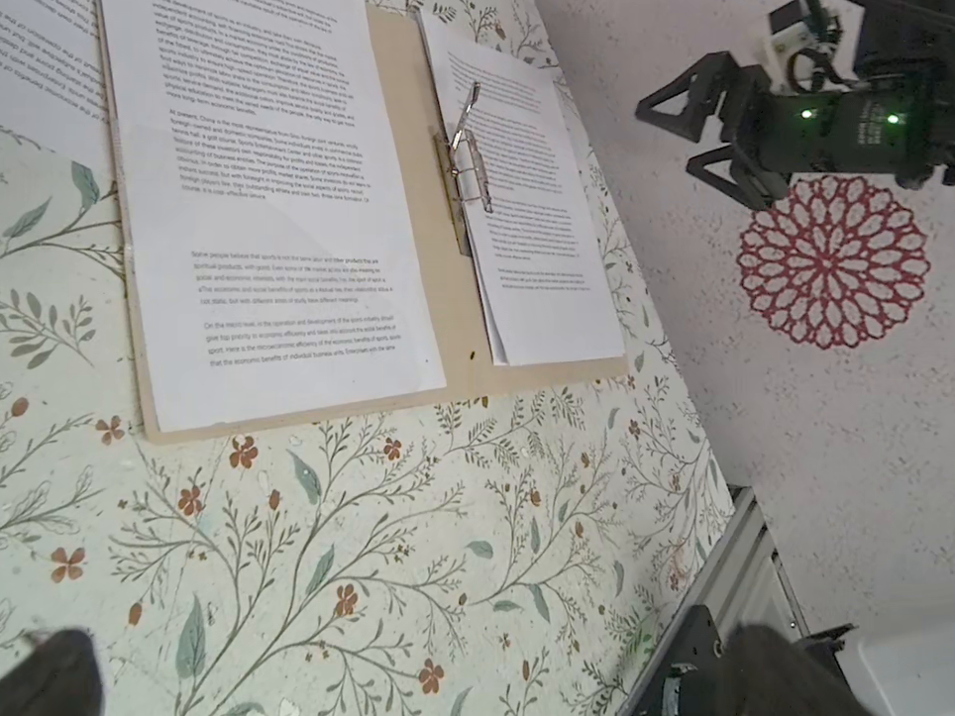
| fingers to the bare tan folder near (475,378) forward along the gripper's axis | 34.7 cm. |
| sideways offset of the bare tan folder near (475,378) from fingertips | 4.2 cm to the right. |
| the sheet near (276,292) depth along approach from the fingertips | 28.9 cm. |
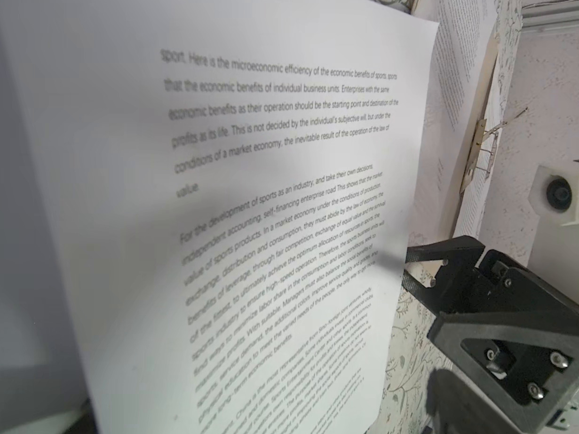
| fingers to the sheet near (221,90) forward along the gripper's axis | 4.4 cm. |
| sideways offset of the sheet near (221,90) from fingertips | 2.2 cm to the left. |
